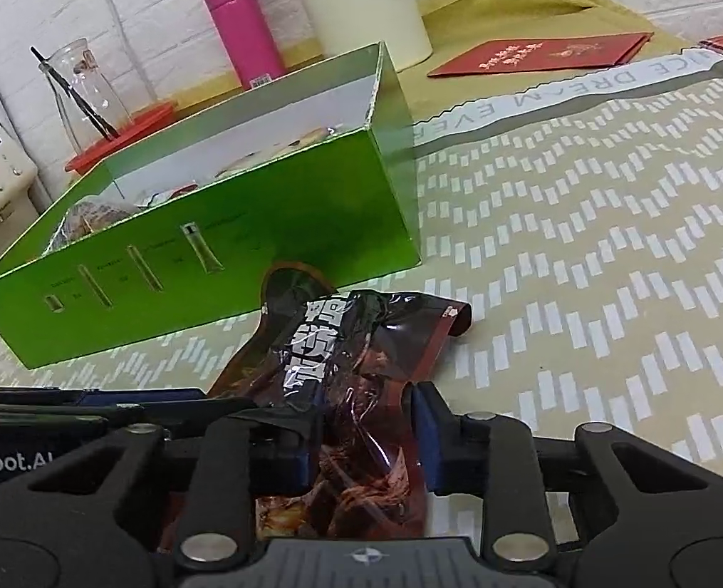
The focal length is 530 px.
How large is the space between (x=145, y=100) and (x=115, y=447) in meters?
0.792

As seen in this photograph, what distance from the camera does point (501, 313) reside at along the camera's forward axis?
19.4cm

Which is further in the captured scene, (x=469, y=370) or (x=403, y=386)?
(x=469, y=370)

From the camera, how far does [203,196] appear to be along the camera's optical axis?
0.223m

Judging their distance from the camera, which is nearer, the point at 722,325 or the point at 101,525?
the point at 101,525

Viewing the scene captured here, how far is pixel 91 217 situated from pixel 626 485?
28.7cm

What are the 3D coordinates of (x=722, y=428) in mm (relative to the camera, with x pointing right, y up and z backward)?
(99, -39, -119)

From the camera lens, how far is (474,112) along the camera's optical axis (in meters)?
0.367

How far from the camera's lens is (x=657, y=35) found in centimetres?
38.2

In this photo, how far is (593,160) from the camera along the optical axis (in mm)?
253

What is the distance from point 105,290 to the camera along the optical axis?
26.1 centimetres

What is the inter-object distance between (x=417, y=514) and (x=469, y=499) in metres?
0.015

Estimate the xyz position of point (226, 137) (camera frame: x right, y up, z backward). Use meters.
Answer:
(-0.112, 0.129, -0.419)

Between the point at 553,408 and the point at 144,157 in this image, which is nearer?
the point at 553,408

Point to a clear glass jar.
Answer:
[85,91]

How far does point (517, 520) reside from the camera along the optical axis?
0.206 ft

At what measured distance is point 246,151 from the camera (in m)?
0.425

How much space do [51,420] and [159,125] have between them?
0.615 meters
